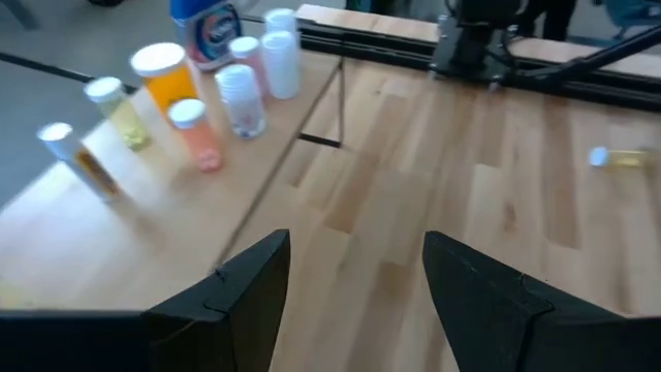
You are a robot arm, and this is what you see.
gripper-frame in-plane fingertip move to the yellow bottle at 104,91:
20.0 centimeters left and 3.7 centimeters up
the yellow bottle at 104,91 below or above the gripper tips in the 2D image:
above
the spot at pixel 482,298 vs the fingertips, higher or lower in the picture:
lower
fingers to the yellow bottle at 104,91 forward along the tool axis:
18.8 centimeters
